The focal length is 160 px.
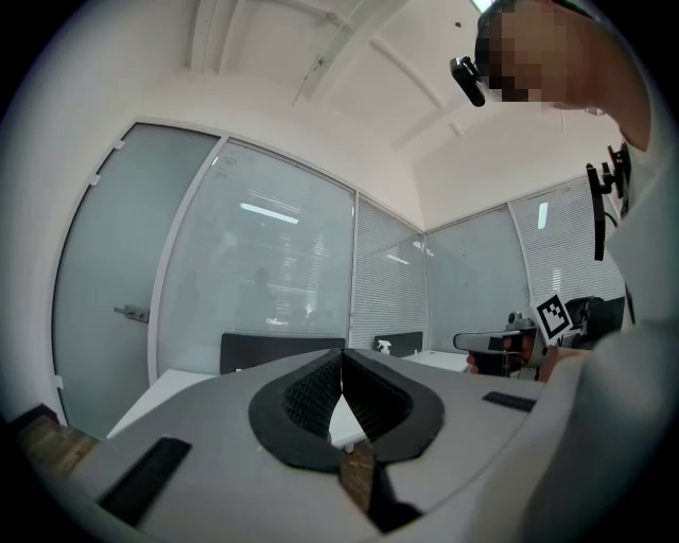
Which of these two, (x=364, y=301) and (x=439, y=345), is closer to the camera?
(x=364, y=301)

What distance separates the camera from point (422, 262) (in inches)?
80.88

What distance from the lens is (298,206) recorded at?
1.162m

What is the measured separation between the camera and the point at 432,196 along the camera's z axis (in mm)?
2166

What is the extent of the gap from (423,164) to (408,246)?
1.727m

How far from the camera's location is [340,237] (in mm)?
1327

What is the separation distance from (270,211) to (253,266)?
0.410 m

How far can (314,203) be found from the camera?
124.9 centimetres

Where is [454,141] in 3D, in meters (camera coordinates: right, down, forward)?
(1.867, -2.127, 1.859)

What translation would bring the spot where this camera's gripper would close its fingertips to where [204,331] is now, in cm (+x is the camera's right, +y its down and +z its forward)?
(-76.3, 28.3, 58.6)

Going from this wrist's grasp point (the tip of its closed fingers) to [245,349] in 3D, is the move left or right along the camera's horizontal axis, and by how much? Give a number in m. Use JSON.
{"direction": "left", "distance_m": 0.546}

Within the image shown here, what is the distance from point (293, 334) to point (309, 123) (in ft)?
6.765

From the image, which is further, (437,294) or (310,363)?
(437,294)

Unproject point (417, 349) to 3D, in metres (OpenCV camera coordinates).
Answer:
(0.880, 0.904, 1.626)

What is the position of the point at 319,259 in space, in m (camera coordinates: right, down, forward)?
(-0.156, -0.087, 1.188)

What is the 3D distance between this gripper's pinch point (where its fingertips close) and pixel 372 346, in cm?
138.2

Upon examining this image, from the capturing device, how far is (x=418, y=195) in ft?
7.778

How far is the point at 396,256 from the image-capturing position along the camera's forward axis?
1.726 m

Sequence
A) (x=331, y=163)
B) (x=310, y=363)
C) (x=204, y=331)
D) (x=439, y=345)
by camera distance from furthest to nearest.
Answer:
(x=439, y=345)
(x=331, y=163)
(x=204, y=331)
(x=310, y=363)

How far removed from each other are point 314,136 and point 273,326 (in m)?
1.820

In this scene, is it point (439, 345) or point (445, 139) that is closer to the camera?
point (439, 345)

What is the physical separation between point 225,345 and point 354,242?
1.214 m

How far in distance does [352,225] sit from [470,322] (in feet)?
5.598

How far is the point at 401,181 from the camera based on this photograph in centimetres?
214.9

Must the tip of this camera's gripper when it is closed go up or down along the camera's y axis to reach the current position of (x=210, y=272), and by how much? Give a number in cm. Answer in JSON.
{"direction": "up", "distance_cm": 4.6}

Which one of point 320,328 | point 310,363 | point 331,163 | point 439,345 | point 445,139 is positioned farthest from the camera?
point 445,139

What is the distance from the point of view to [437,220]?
81.15 inches
